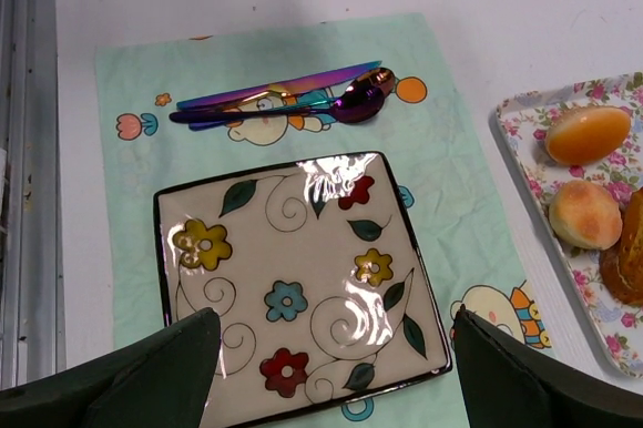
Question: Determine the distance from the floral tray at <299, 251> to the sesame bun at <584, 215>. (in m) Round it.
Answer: ~0.25 m.

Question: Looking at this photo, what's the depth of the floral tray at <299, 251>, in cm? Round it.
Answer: ~38 cm.

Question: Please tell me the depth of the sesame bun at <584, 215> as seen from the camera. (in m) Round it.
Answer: ~0.37 m.

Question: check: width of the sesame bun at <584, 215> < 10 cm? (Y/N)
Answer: Y.

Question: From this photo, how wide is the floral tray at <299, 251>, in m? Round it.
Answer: ~0.21 m.

